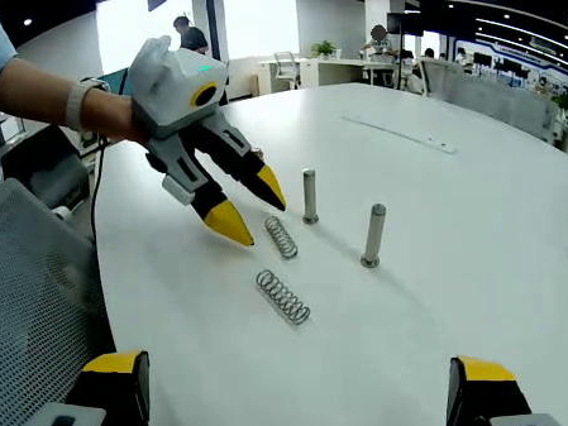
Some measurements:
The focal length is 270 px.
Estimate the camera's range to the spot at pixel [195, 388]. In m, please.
0.145

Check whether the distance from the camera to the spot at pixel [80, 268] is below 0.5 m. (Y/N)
Y.

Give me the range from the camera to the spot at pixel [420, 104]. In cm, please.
79.8

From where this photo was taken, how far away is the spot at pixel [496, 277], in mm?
194

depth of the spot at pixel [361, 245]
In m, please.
0.250

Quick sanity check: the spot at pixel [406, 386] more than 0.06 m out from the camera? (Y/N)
Y.

